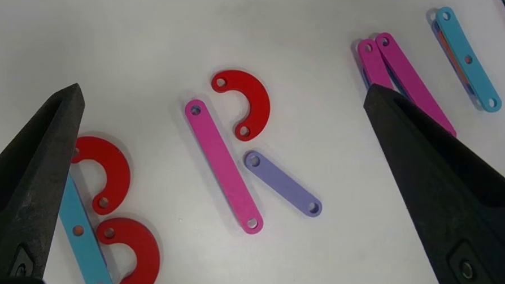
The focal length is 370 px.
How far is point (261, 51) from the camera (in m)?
0.357
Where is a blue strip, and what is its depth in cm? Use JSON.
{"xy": [482, 87], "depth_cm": 37.0}
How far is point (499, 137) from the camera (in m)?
0.378
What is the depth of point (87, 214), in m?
0.318
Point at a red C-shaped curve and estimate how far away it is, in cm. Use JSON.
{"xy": [231, 80], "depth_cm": 34.7}
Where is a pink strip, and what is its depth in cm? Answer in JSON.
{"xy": [200, 121], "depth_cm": 32.9}
